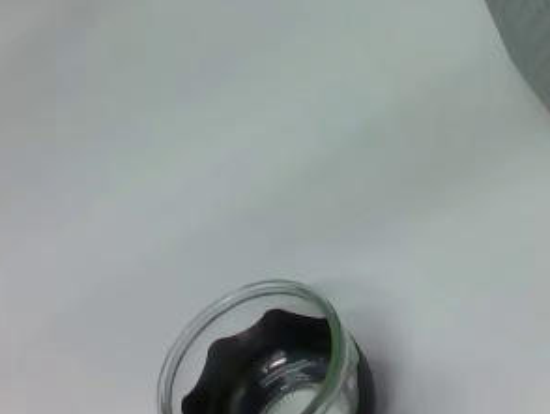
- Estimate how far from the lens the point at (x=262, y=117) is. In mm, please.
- 578 millimetres
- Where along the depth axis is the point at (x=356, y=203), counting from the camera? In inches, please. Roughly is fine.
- 20 inches
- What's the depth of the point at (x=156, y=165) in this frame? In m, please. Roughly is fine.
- 0.59 metres
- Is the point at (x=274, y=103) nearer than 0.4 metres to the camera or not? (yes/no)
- no
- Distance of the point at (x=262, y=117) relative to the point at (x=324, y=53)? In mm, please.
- 48 millimetres
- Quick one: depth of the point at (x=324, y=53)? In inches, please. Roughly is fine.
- 23 inches
